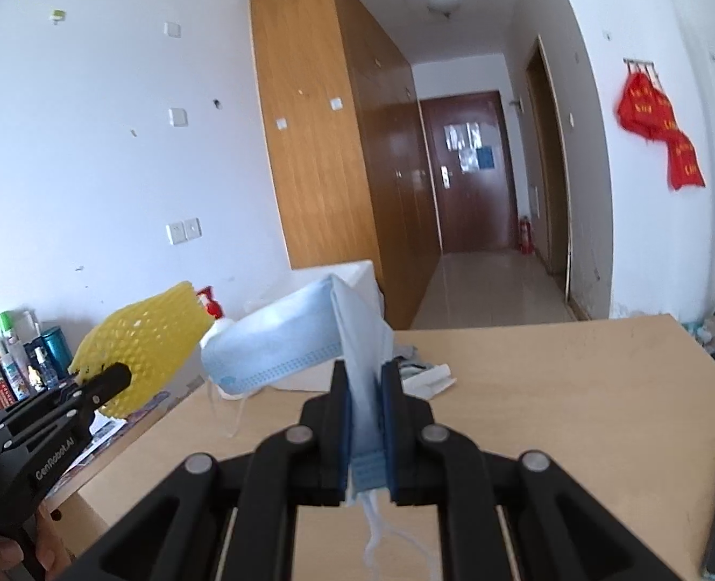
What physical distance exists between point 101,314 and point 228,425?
2.676 ft

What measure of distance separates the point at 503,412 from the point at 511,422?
0.021m

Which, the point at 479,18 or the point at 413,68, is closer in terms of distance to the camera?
the point at 479,18

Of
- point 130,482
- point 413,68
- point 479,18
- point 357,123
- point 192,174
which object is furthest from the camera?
point 413,68

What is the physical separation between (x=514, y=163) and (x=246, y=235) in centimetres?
326.1

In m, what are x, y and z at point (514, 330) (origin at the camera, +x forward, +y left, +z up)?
(0.561, -0.291, -0.074)

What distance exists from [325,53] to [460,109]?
2547mm

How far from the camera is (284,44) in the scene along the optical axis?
1509mm

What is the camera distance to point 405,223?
2367 mm

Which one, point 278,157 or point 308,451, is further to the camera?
point 278,157

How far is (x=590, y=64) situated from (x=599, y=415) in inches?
62.58

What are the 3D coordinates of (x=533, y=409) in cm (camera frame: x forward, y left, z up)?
(35.7, -22.2, -15.2)

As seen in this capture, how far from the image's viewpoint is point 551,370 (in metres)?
0.419

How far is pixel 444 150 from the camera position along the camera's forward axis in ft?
11.971

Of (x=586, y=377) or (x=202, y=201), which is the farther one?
(x=202, y=201)

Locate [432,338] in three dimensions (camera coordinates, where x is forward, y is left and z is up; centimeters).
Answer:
(60.1, -14.0, -8.9)

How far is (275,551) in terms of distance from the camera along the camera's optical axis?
41 mm

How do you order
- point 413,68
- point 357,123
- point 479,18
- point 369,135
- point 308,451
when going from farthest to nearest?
point 413,68 > point 479,18 > point 369,135 > point 357,123 > point 308,451

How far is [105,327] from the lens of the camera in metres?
0.170

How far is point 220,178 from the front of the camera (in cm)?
144.0

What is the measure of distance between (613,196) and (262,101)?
1969 millimetres

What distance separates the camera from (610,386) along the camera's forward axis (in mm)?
342

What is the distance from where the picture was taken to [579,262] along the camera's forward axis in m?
1.821
